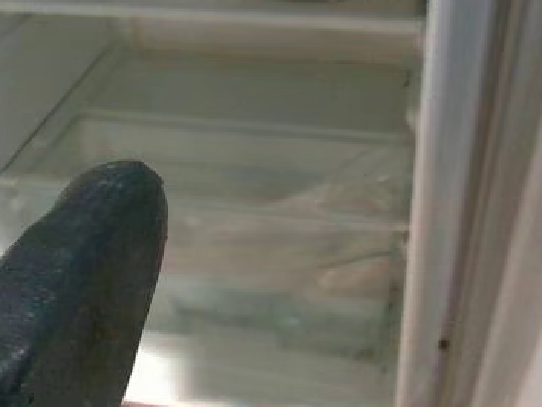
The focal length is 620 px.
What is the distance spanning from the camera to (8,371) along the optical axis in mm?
58

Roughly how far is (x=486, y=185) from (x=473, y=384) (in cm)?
17.6

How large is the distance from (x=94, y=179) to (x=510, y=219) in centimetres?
26.0

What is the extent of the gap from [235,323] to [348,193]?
0.234 metres

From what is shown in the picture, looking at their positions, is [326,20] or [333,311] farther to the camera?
[333,311]

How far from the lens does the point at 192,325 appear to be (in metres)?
0.694

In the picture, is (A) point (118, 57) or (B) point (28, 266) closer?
(B) point (28, 266)

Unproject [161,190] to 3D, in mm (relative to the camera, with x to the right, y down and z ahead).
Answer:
(-17, -2, 100)

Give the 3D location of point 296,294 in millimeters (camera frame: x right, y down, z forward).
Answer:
(26, 88, 610)

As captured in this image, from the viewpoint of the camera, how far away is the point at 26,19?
58.2 centimetres

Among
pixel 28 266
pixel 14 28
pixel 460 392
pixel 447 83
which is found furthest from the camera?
pixel 14 28

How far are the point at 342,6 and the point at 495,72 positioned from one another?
0.161 meters

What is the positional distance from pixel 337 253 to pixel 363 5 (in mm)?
238

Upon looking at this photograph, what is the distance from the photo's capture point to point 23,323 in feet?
0.203

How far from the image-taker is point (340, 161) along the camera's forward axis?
613mm

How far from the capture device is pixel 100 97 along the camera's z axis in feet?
2.286

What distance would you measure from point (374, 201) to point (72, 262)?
45.9 centimetres

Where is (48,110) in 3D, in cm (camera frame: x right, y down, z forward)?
(-22.6, -9.6, 63.9)

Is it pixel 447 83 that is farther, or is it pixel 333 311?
pixel 333 311

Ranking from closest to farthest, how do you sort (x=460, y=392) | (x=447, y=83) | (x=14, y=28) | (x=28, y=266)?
(x=28, y=266), (x=447, y=83), (x=460, y=392), (x=14, y=28)

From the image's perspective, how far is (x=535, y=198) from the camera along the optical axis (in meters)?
0.289

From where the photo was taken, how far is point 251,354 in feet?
2.232

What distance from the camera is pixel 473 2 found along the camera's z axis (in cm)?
24.7
